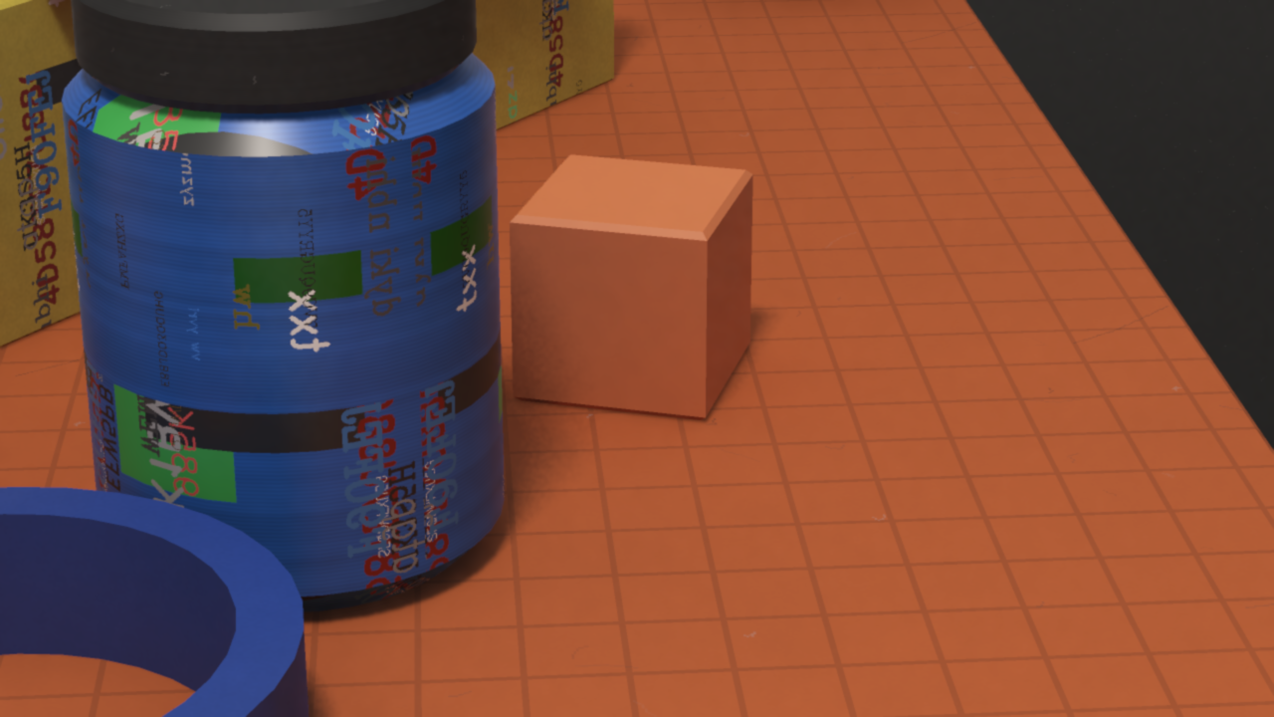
Looking through the camera, the jar located at 294,276 is about 402 mm away.
Seen from the camera, the block located at 631,286 lies at a depth of 490 mm.
The range from the camera to pixel 292,640 is 373 mm.
From where the picture was taken, pixel 718,252 is about 492 mm away.
The estimated depth of pixel 112,101 from the camera is 406 mm.
The distance of the jar located at 294,276 from pixel 1100,49 is about 2560 mm.
